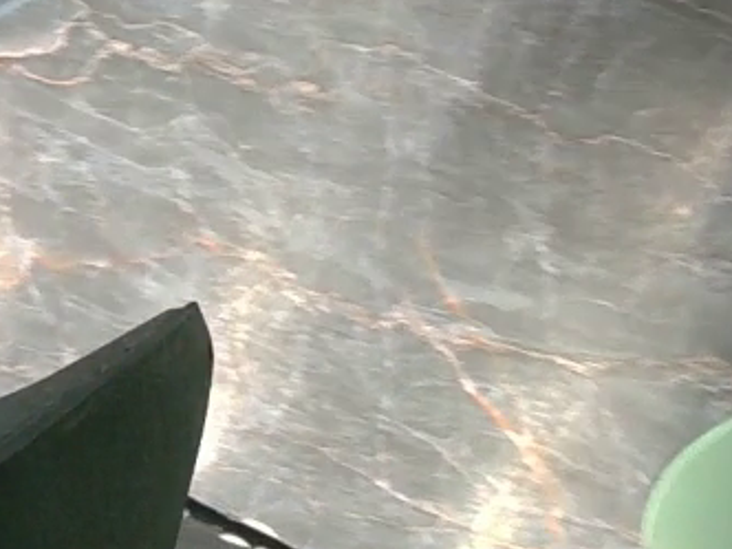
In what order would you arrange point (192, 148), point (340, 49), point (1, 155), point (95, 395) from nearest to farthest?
point (95, 395) < point (340, 49) < point (192, 148) < point (1, 155)

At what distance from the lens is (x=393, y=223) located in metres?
0.210

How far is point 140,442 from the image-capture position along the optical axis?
4.90 inches

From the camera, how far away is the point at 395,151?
199 mm

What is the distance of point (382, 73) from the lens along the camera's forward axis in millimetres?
190

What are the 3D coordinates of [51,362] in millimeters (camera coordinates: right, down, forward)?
(-85, 24, 277)

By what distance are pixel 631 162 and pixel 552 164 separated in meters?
0.016

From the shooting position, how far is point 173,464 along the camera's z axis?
137 millimetres

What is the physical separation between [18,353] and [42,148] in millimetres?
71

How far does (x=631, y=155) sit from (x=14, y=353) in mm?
184

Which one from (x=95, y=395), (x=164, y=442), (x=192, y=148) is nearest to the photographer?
(x=95, y=395)

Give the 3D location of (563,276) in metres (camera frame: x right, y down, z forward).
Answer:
(0.043, 0.000, 0.201)

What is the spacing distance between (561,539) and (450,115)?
4.68 inches

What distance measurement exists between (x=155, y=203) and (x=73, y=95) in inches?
1.19

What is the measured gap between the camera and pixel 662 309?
7.76 inches

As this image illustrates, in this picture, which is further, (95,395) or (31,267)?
(31,267)

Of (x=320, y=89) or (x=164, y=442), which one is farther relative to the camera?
(x=320, y=89)

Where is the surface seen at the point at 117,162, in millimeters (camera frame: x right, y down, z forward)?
(-56, -26, 228)

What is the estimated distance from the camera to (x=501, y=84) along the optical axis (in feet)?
0.599

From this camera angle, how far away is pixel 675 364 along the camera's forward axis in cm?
20.4

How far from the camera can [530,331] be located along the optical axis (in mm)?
213

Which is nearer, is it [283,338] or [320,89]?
[320,89]

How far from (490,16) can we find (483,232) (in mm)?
48
